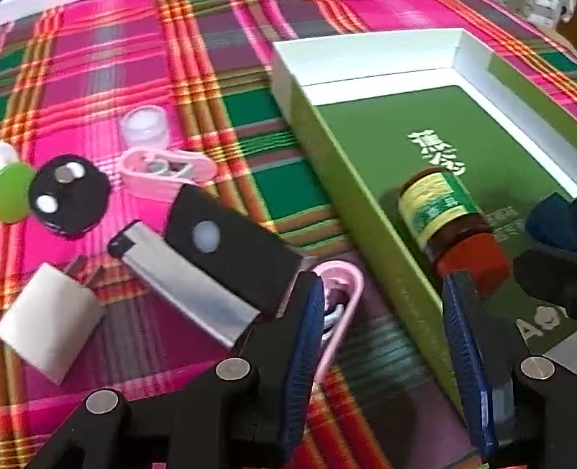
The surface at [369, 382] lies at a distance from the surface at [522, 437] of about ninety-nine millimetres.
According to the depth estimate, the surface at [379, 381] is one hundred sixty-three millimetres from the camera.
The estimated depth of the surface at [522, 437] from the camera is sixty-five millimetres.
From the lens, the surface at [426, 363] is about one hundred sixty-six millimetres away.
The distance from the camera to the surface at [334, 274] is one hundred seventy-seven millimetres.
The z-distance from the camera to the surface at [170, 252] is one hundred eighty-nine millimetres.
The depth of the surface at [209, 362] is one hundred sixty-eight millimetres.
